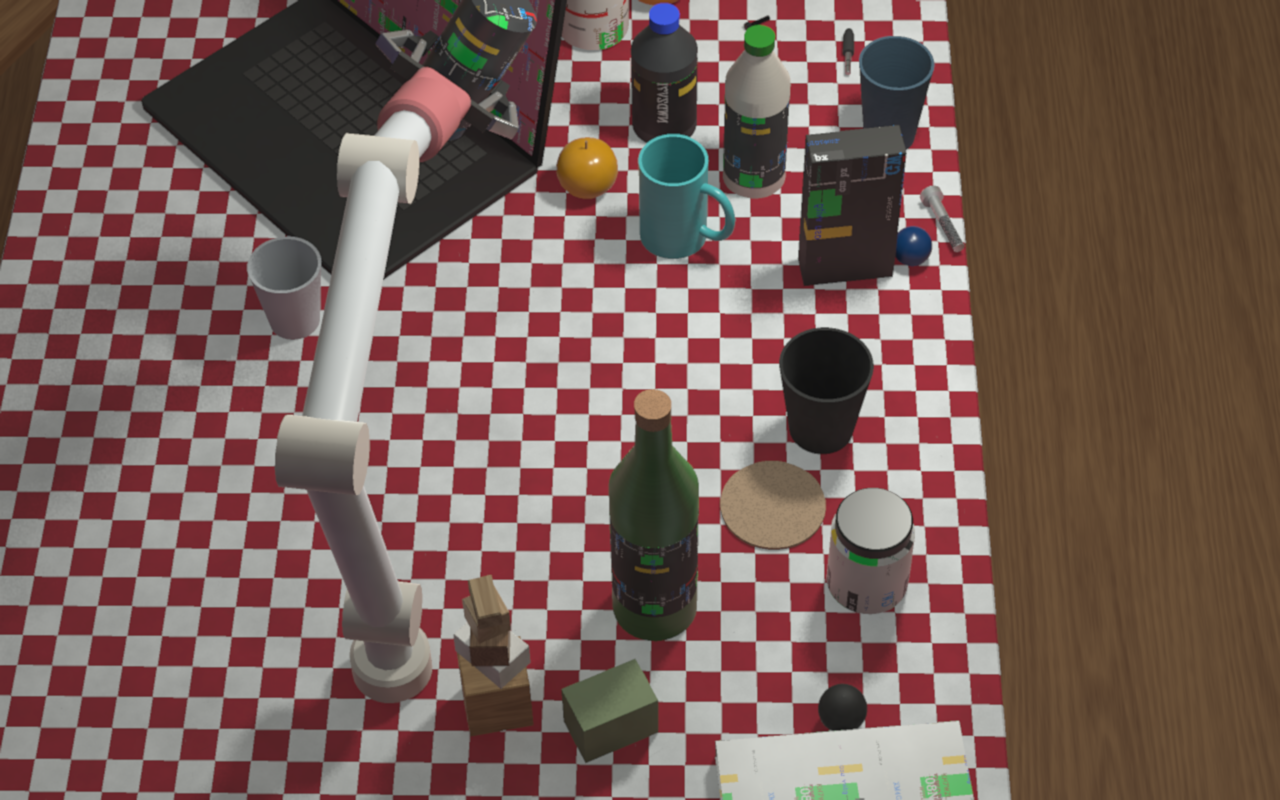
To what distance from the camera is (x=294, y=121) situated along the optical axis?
2.583 metres

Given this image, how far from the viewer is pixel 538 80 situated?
2.477m

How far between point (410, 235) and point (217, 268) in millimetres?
194

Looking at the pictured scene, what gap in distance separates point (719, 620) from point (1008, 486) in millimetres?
915

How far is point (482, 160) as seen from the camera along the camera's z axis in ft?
8.358

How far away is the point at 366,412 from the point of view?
2372 mm

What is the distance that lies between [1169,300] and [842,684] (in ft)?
4.116

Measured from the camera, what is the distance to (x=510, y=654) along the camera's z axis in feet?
6.873

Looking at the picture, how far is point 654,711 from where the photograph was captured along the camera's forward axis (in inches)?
83.81

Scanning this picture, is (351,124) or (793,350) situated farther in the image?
(351,124)

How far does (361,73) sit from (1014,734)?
1.046 metres

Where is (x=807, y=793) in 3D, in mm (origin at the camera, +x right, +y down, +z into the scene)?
(141, 330, 2095)

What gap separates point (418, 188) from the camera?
252.4 centimetres

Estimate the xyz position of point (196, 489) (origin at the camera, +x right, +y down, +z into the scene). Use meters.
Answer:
(-0.412, 0.083, 2.320)

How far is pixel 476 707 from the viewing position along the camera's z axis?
212.3 cm

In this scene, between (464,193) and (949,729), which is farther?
(464,193)

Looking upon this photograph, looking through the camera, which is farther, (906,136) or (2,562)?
(906,136)

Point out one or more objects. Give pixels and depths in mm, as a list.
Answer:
- block (610, 710): 2111 mm
